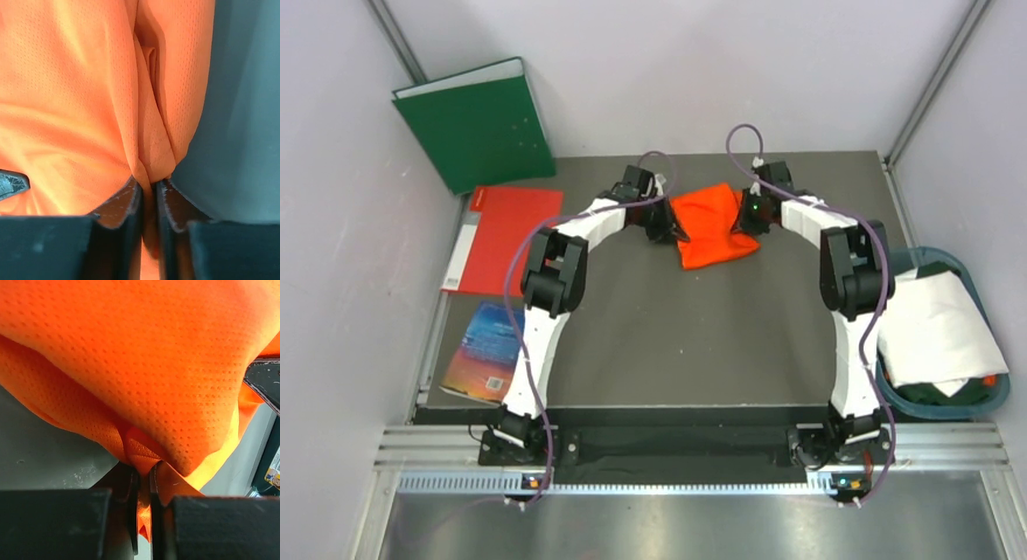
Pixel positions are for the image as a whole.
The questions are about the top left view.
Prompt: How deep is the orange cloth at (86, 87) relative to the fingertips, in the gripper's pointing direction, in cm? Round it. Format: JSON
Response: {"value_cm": 3}

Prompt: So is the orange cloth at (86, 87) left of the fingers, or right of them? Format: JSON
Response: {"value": "left"}

